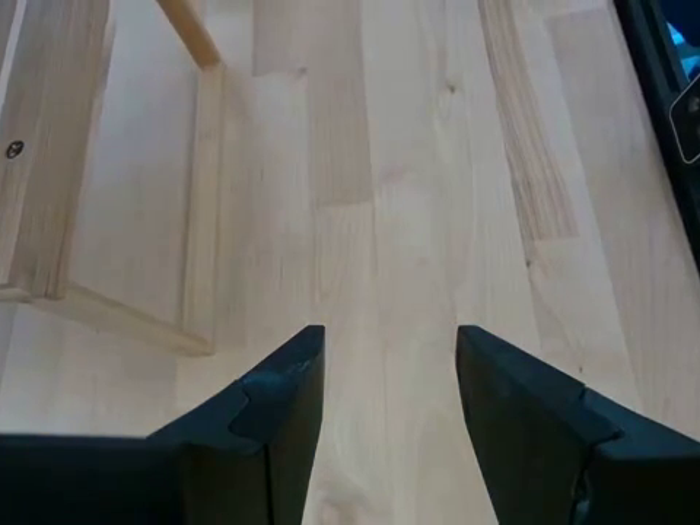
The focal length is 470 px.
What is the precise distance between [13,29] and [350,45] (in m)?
0.245

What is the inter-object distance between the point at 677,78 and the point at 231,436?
383mm

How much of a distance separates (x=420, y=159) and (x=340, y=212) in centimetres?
6.9

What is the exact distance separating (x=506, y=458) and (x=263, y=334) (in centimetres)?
24.6

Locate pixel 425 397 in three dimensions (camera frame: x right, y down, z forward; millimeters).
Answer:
(45, 81, 283)

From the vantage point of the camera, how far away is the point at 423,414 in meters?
0.280

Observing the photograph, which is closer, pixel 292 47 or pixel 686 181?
pixel 686 181

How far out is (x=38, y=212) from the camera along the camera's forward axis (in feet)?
0.587

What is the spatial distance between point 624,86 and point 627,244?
119 mm

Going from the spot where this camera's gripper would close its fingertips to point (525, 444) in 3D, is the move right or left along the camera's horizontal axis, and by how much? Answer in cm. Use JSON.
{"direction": "right", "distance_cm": 2.1}

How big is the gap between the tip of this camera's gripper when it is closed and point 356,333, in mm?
194

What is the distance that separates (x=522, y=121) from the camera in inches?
13.22

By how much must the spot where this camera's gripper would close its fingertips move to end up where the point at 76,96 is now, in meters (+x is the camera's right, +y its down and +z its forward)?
(-0.128, -0.094, 0.095)

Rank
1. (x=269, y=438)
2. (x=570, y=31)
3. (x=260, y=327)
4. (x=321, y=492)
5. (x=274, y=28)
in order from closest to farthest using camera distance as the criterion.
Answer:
(x=269, y=438), (x=321, y=492), (x=260, y=327), (x=570, y=31), (x=274, y=28)

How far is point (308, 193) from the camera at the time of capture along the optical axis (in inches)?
13.51

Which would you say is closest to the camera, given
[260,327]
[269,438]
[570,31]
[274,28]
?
[269,438]

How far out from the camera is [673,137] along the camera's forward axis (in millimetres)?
306

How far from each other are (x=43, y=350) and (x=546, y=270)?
35.2cm

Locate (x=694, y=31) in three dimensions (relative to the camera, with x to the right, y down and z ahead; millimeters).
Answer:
(514, -345, 716)

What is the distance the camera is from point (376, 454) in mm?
276

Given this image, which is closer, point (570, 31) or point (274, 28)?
point (570, 31)

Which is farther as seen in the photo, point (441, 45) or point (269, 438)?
point (441, 45)

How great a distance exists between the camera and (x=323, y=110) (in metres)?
0.366

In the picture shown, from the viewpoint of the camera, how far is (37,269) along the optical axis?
0.177 meters

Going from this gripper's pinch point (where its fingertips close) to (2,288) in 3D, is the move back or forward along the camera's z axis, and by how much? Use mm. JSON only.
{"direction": "forward", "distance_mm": 56}

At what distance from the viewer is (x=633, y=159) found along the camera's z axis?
314 millimetres

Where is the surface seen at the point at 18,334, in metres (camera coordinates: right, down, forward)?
(-0.247, 0.054, 0.341)
